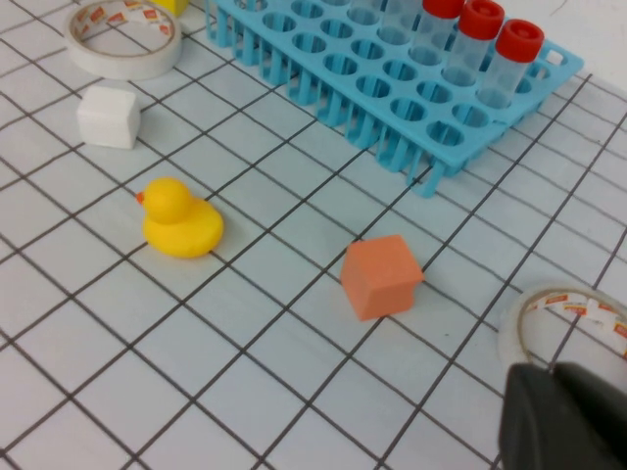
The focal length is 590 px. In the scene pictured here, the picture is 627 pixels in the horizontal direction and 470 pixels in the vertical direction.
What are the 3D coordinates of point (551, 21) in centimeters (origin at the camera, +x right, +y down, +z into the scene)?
(24.1, -21.8, 58.6)

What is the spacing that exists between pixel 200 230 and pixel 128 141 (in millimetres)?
105

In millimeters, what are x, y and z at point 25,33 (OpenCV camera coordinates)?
(-231, -172, 493)

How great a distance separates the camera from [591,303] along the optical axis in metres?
0.382

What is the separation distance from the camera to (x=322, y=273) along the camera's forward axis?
15.15 inches

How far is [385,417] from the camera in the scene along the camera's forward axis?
1.080 ft

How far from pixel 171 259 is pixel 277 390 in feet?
0.354

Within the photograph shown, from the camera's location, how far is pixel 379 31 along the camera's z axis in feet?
1.593

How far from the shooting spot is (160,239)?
360 mm

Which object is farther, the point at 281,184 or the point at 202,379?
the point at 281,184

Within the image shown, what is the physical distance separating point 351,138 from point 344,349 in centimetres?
18.9

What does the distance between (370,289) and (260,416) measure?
0.305ft

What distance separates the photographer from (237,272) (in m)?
0.375

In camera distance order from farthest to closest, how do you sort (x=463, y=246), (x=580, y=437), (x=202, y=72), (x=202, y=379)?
(x=202, y=72) > (x=463, y=246) > (x=202, y=379) > (x=580, y=437)

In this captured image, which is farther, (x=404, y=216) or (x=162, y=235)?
(x=404, y=216)

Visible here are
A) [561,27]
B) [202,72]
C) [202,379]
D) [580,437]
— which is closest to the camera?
[580,437]

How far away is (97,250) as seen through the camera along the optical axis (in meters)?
0.370

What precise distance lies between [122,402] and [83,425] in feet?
0.070

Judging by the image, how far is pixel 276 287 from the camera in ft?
1.224

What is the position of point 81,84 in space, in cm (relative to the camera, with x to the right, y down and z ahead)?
(-17.5, -12.3, 46.6)

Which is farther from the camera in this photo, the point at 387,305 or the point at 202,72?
the point at 202,72

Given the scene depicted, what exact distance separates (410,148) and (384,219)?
67 millimetres

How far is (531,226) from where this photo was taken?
440mm
